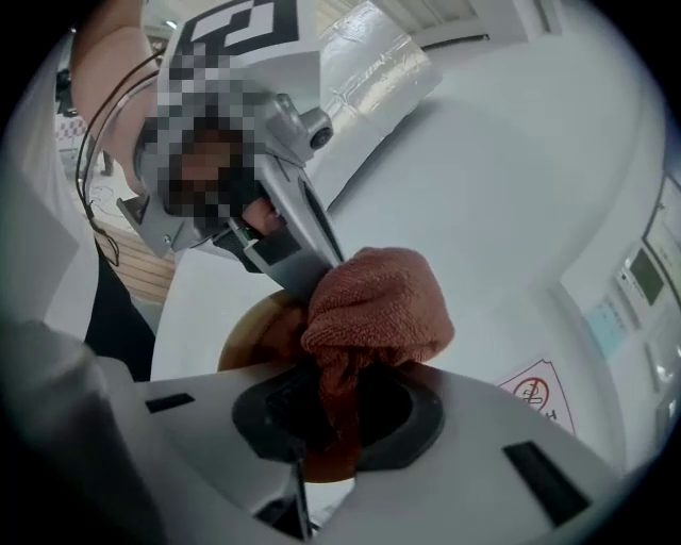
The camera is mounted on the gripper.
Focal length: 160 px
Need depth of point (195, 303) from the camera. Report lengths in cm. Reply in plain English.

Looks like 31.7 cm.

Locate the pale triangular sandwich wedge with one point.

I can't tell, because I don't see any pale triangular sandwich wedge.

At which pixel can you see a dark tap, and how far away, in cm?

No dark tap in view, so I can't say.

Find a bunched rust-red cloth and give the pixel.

(375, 307)

